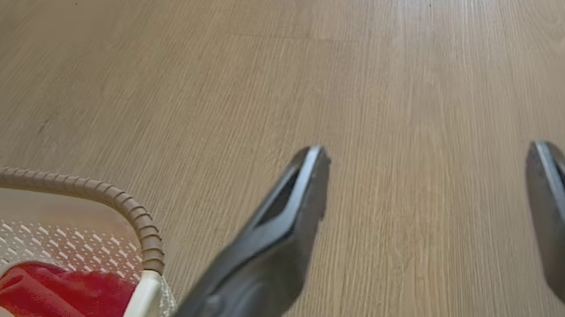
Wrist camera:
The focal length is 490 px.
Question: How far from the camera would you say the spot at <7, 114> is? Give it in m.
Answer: About 0.602 m.

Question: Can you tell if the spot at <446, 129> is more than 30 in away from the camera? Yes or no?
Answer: No

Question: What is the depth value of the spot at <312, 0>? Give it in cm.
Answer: Around 66.4 cm.

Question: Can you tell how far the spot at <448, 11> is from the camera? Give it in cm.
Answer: It's about 62.4 cm away.

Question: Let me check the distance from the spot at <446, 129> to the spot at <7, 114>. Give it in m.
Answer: My estimate is 0.458 m.

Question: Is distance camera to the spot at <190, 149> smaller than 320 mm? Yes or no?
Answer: No

